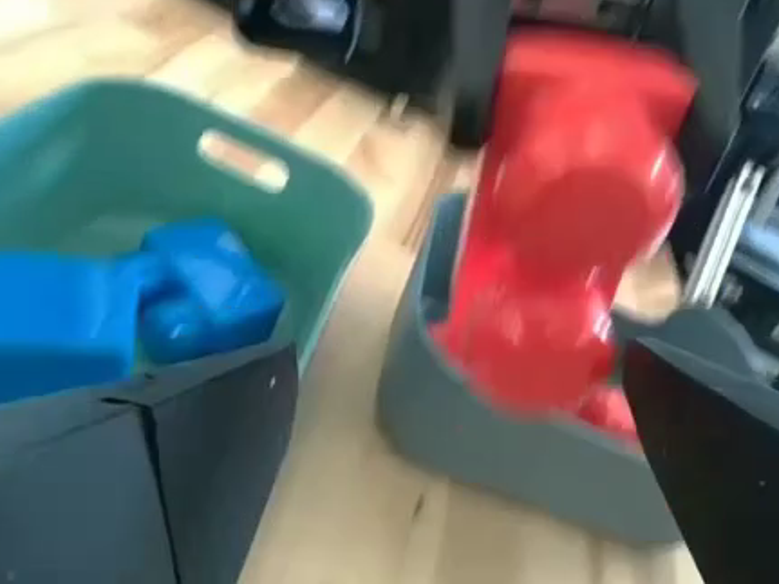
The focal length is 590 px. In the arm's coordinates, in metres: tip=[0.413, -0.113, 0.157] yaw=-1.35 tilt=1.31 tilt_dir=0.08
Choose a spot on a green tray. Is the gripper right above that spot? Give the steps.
Green tray: pixel (89, 169)
Where the gripper would land: (464, 365)
Error right in the image ≈ -0.124 m
Error up in the image ≈ 0.169 m
Image right, in the arm's axes = (cos(yaw), sin(yaw)) = (cos(-1.35), sin(-1.35)) = (0.219, -0.976)
Image up, in the arm's axes = (-sin(yaw), cos(yaw)) = (0.976, 0.219)
Move = error right × image right + error up × image up = -0.124 × (0.219, -0.976) + 0.169 × (0.976, 0.219) = (0.138, 0.158) m
Target = tip + move = (0.413, -0.113) + (0.138, 0.158) = (0.551, 0.045) m
Length of the move = √(0.138² + 0.158²) = 0.210 m
Lined up (within 0.02 m)? 0.210 ≥ 0.02, so no
